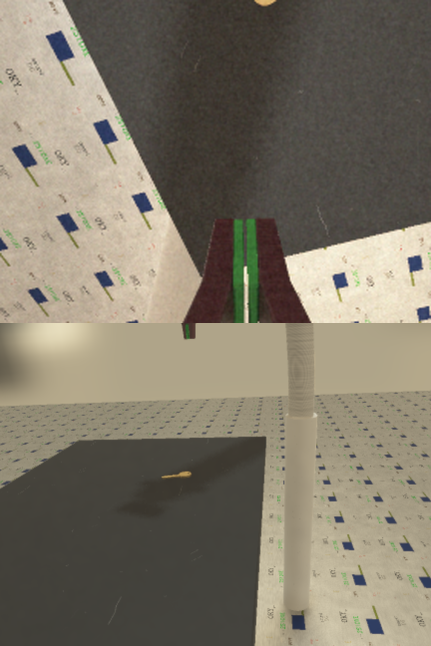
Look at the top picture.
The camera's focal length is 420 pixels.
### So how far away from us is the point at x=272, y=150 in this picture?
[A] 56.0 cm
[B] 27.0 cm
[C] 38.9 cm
[C]

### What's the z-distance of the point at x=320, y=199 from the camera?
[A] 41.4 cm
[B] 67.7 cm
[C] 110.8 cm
[A]

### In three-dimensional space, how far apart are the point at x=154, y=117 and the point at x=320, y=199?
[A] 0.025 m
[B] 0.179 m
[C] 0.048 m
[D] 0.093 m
[B]

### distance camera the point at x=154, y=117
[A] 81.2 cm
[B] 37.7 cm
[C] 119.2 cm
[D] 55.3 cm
[B]

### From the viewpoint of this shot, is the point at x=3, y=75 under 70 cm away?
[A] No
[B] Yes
[A]

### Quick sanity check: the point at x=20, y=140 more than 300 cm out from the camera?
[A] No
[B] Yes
[A]

